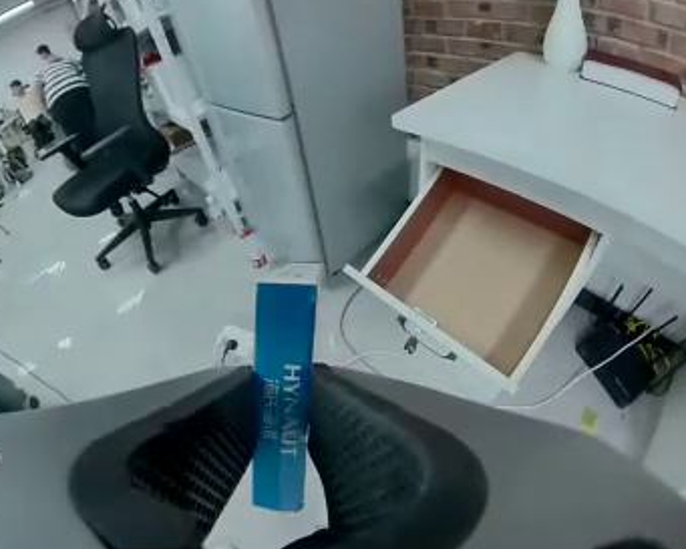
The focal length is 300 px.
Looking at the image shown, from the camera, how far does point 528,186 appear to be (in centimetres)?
43.4

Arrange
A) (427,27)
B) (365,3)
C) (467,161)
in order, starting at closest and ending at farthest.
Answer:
(467,161) < (365,3) < (427,27)

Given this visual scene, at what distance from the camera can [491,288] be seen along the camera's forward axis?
0.579 m

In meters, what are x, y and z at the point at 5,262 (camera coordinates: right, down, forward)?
(-2.666, 0.054, 1.553)

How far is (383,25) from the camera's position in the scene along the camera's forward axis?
765 millimetres

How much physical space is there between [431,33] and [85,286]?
6.802 ft

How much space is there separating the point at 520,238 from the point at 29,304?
235.9cm

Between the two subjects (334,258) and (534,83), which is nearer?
(534,83)

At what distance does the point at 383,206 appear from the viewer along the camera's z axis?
1.298m

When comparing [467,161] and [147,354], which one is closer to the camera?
[467,161]

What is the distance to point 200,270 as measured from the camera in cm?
138.4

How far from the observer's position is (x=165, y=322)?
1.204 m

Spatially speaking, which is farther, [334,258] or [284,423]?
[334,258]

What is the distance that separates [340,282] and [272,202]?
0.443 metres

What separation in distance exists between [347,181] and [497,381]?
78.1 centimetres

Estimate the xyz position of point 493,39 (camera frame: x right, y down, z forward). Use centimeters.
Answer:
(51.1, -69.6, 75.5)

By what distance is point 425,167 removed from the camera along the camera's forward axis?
56.0cm

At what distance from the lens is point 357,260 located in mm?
1337

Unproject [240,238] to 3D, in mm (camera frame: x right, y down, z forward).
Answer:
(-526, -178, 1503)

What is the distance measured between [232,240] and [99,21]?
131.4 centimetres

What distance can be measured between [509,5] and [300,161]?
2.600 feet

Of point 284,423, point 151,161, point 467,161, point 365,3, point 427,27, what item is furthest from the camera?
point 151,161

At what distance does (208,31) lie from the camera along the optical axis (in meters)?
0.618
